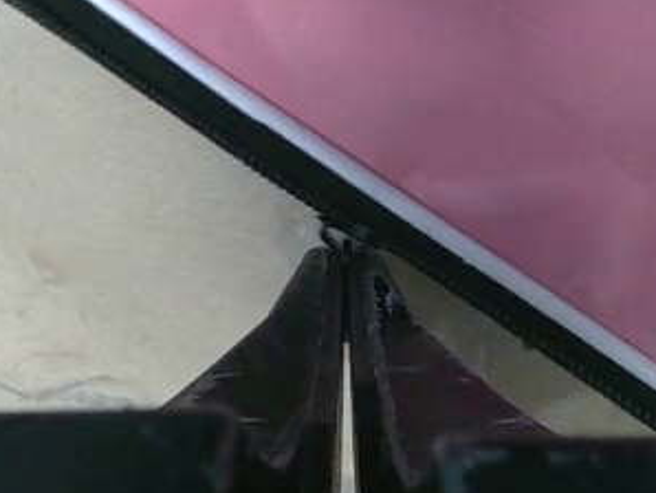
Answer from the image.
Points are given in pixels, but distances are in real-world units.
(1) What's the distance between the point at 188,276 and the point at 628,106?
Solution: 3.5 inches
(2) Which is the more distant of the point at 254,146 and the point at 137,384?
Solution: the point at 137,384
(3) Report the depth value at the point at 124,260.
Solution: 6.8 inches
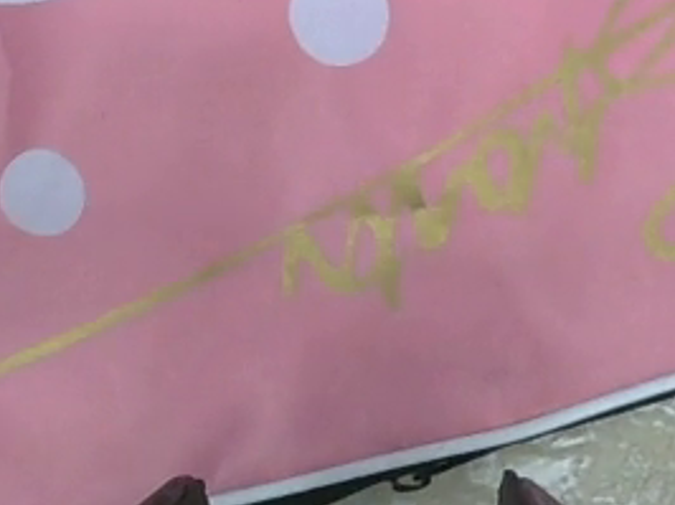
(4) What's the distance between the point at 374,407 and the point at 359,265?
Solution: 1.1 inches
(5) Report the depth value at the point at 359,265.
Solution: 7.7 inches
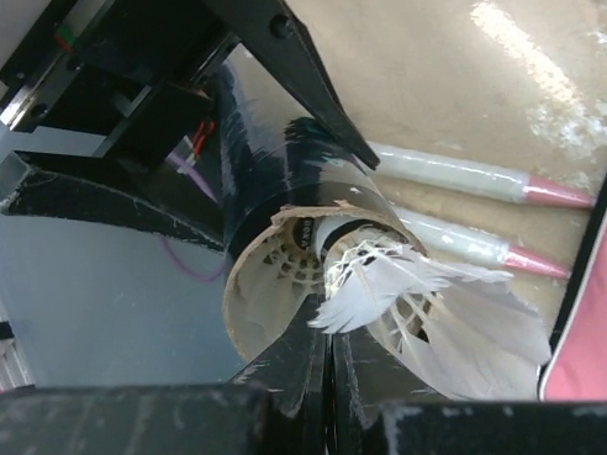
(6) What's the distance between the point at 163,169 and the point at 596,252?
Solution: 11.1 inches
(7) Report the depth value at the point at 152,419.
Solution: 1.3 inches
